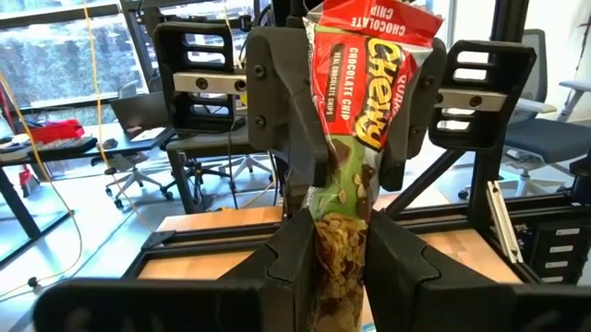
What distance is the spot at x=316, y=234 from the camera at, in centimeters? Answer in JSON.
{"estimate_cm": 9.3}
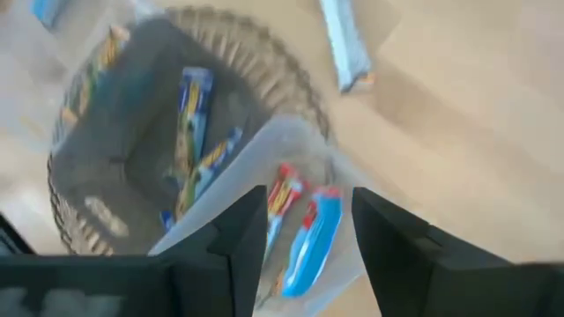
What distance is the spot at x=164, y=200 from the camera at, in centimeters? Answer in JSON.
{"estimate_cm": 33.7}
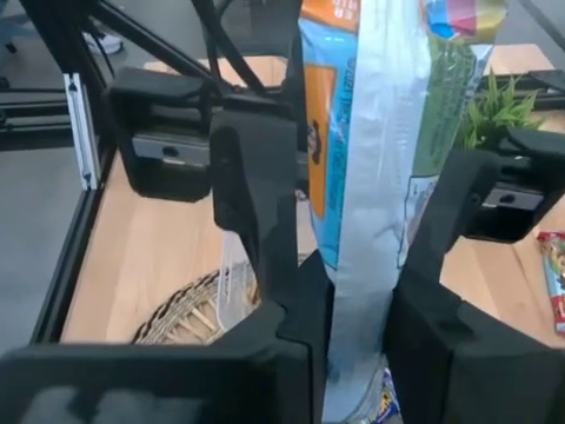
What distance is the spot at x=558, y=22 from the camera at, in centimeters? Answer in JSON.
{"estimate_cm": 233.2}
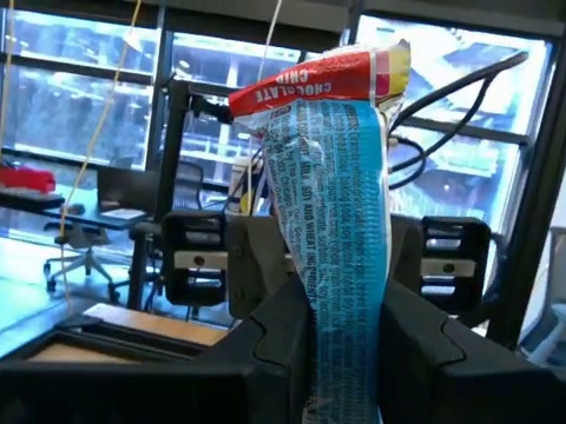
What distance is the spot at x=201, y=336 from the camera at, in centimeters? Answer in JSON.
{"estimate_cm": 75.9}
